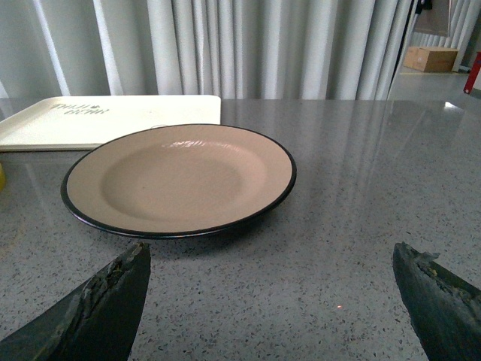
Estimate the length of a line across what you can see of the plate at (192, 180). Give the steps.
Actual span ≈ 21.2 cm
Opposite edges: (62, 191), (295, 171)
Apparent span = sqrt((295 - 62)^2 + (191 - 171)^2) = 234 px
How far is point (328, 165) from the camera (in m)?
0.414
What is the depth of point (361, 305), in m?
0.216
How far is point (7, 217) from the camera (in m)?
0.305
